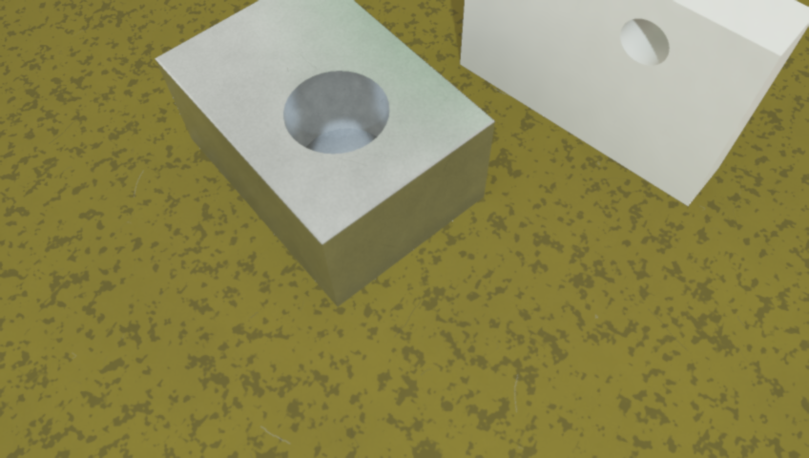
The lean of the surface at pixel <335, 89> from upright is 0 degrees.
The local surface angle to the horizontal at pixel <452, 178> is 90 degrees.
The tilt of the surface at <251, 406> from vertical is 90 degrees.
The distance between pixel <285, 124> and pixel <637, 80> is 11.4 cm.
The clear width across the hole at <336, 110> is 3.4 cm.
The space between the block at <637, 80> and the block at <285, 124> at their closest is 3.7 cm.
